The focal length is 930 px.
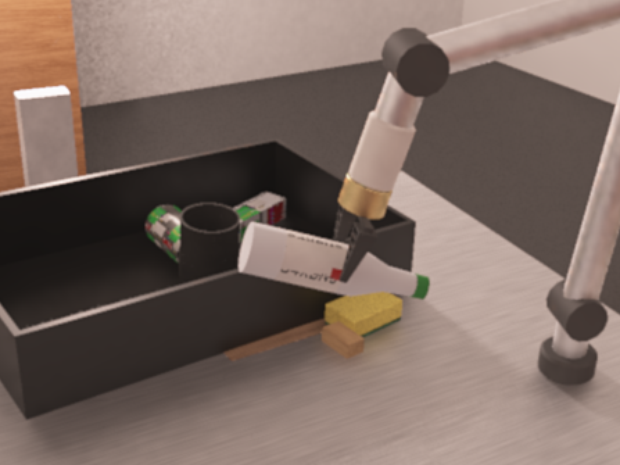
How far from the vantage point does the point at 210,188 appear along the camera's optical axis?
1657 millimetres

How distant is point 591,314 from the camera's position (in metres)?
1.194

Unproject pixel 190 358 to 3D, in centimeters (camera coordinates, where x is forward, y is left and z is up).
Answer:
(126.7, 15.9, -16.9)

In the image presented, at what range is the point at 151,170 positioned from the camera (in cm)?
157.9

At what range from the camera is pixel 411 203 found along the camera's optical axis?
1.758m

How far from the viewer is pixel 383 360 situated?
1.287 m

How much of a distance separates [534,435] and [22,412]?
2.065ft

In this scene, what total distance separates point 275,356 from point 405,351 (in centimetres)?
18.3

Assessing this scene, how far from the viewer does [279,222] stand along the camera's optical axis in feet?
5.447

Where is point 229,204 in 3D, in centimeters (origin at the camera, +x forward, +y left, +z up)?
(169.4, 14.3, 5.0)

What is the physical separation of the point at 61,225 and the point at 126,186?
12.0cm

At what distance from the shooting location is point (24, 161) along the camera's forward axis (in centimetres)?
276.4

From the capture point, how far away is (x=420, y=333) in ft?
4.426

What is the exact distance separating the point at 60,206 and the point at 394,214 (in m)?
0.528
